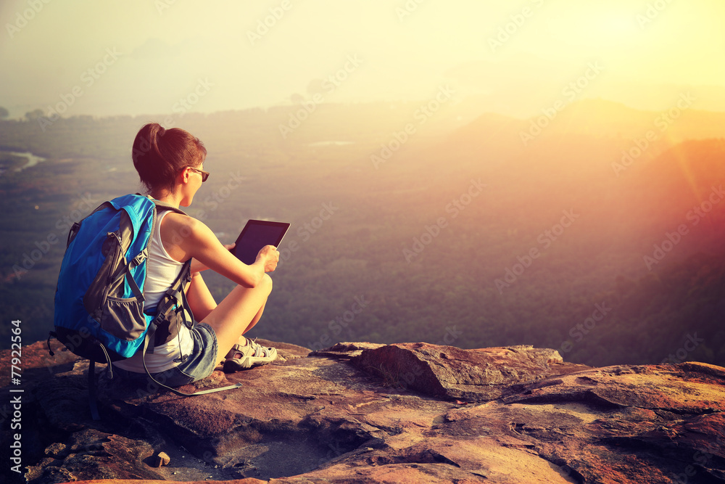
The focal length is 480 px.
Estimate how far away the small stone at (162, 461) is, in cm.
285.9
